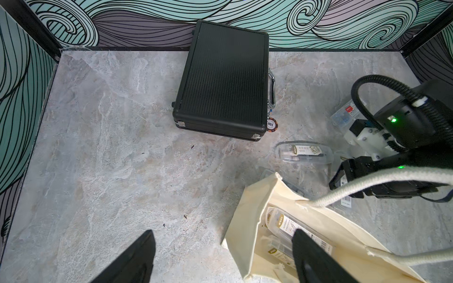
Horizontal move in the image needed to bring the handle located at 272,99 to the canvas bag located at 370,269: right.
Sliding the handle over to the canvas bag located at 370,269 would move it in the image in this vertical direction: down.
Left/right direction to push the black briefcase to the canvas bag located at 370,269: right.
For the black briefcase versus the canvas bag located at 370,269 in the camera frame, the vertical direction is up.
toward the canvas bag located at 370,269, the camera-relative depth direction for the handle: closer
